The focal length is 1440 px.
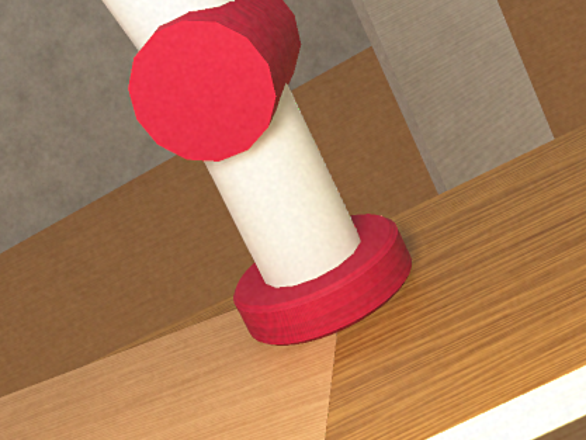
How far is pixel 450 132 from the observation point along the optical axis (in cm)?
275.1

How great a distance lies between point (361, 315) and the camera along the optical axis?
3.325 ft

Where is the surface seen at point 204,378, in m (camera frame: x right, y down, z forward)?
(-0.064, 0.116, 1.044)

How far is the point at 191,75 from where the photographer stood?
95.9cm

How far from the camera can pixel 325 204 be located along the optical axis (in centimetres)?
102.3

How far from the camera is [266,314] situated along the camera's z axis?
102.2cm

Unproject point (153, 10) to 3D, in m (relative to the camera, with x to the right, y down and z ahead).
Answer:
(-0.093, -0.140, 0.961)

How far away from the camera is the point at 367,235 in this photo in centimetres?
105.8

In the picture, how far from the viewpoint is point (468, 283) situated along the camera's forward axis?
3.279 ft

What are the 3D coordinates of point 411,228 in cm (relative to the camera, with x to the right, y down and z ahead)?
(9.1, 0.7, 113.1)

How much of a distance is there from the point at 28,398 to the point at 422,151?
181.7 cm

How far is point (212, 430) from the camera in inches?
37.94

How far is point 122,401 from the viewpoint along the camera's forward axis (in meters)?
1.07
